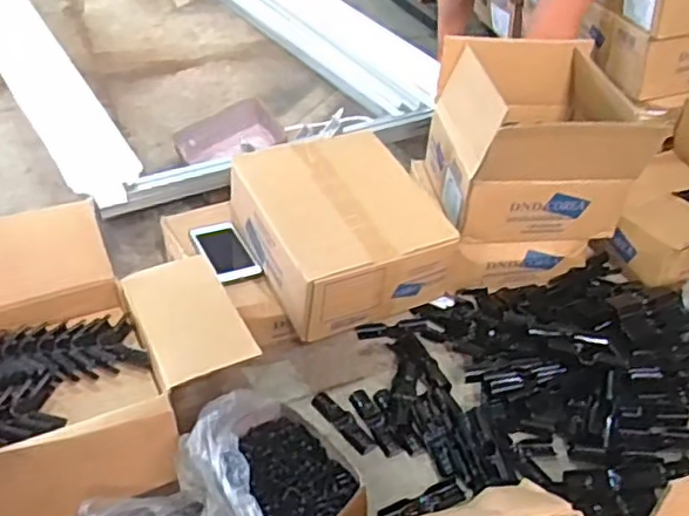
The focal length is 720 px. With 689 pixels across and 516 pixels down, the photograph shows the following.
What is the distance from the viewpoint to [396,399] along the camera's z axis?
111.3 cm

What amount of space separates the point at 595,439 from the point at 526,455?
0.11 meters

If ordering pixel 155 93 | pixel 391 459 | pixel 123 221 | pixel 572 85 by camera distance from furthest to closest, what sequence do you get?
1. pixel 155 93
2. pixel 123 221
3. pixel 572 85
4. pixel 391 459

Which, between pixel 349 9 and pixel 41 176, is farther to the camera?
pixel 349 9

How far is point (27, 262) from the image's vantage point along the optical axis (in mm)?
1136

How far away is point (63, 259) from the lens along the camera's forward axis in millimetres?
1146

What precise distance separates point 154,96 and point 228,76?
211 millimetres

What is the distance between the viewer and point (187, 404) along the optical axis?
3.831 feet

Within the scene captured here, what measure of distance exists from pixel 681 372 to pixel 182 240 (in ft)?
2.79

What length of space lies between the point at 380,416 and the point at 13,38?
4.419ft

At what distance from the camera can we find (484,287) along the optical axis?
1.32 meters

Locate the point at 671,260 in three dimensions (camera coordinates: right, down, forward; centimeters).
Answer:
(59.2, 0.5, 125.0)

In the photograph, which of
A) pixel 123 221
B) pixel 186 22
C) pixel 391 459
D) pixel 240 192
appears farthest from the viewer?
pixel 186 22

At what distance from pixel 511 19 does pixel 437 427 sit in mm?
1210

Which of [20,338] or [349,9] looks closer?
[20,338]

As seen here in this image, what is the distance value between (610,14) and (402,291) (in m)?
0.73

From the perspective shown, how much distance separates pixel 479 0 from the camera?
193.4 cm

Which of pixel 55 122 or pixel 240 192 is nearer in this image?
pixel 240 192

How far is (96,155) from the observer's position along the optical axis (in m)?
1.37

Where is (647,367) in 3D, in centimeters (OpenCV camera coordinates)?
(48.5, 17.6, 110.5)

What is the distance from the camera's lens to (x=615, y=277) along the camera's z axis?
4.597 ft

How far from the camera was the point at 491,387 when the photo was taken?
1090 millimetres

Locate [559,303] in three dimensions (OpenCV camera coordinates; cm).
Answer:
(38.4, 8.1, 124.9)
